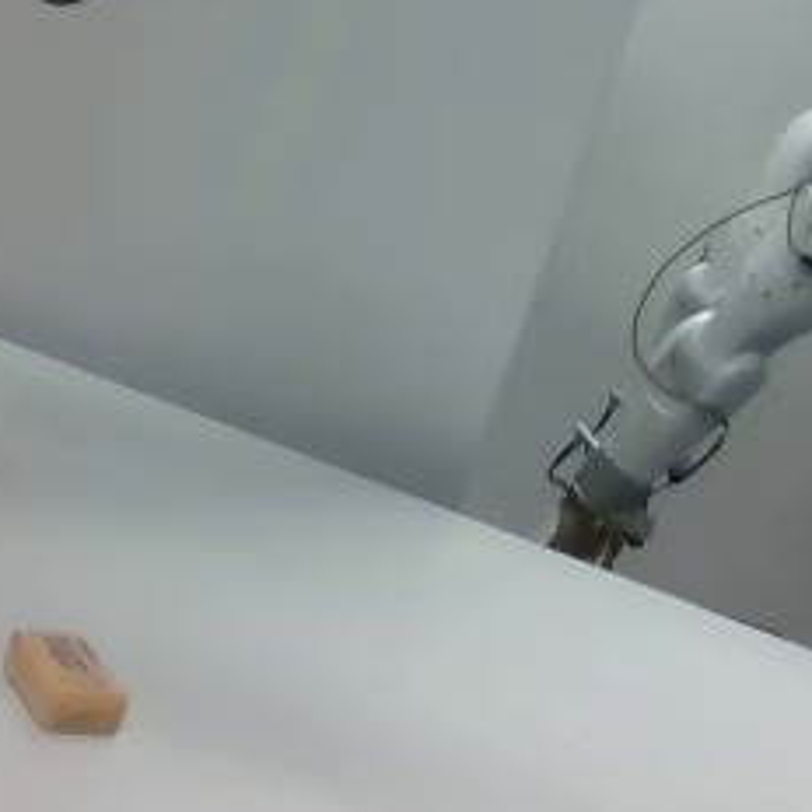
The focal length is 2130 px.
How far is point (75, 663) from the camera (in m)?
0.561
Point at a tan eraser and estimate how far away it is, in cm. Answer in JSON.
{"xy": [54, 670], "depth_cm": 55.3}
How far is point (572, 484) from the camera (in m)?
2.098
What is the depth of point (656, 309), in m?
2.178
